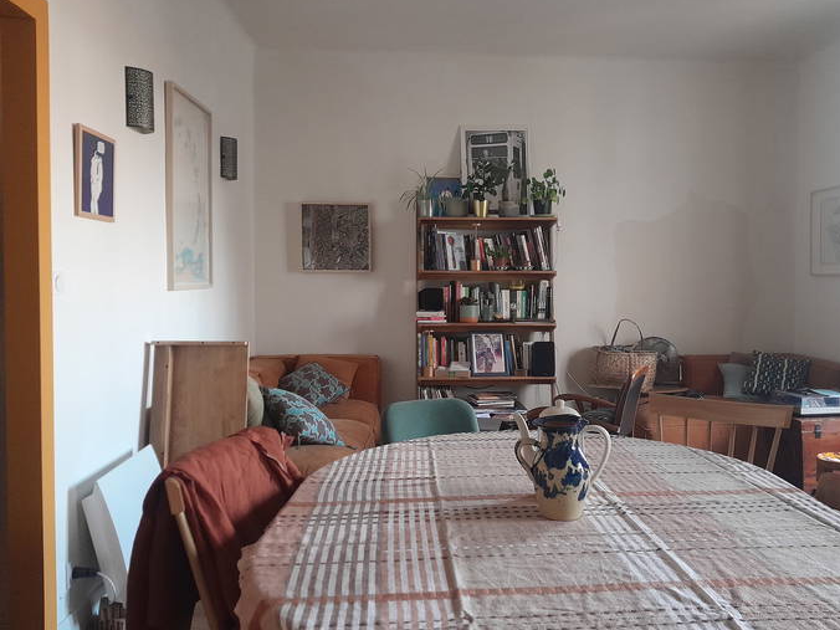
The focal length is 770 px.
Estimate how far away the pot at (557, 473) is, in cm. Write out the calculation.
Edges: (563, 414), (563, 521)
Physical size ~ 20.5 cm
Size in pixels = 521 - 414 = 107 px
Depth = focal length * physical size / size in pixels = 770 * 20.5 / 107 = 147.5 cm
